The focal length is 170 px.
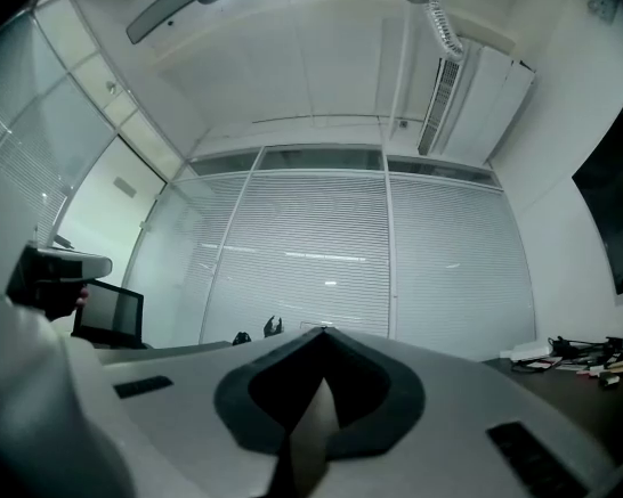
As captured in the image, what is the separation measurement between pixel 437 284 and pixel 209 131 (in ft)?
11.155

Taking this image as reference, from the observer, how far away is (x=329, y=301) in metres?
1.056

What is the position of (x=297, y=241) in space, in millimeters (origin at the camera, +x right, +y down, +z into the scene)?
(-104, -58, 1246)

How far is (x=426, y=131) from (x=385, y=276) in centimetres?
143.5

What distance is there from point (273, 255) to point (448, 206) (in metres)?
1.447

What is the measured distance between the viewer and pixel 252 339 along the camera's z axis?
1027 mm

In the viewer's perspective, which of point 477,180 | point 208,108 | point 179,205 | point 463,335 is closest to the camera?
point 463,335

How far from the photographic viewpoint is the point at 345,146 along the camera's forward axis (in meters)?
1.572

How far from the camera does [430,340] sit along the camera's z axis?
0.850 meters

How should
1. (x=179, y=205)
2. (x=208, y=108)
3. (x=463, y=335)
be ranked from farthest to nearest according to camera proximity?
(x=208, y=108) > (x=179, y=205) > (x=463, y=335)

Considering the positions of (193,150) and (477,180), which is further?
(193,150)

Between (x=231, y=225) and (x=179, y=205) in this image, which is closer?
(x=231, y=225)

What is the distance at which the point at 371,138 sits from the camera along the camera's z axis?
5.059 feet

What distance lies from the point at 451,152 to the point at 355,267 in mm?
1563

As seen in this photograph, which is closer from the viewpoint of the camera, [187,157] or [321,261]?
[321,261]

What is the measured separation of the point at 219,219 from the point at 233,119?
1.753 metres

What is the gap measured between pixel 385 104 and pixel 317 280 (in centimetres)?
213.9

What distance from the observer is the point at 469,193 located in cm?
114.1

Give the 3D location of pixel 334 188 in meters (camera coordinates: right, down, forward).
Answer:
(0.192, -0.505, 1.373)

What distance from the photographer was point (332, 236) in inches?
47.93

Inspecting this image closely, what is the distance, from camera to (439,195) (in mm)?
1185

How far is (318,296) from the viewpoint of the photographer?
42.39 inches

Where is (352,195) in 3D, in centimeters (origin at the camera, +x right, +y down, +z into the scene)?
(32.5, -43.4, 132.6)
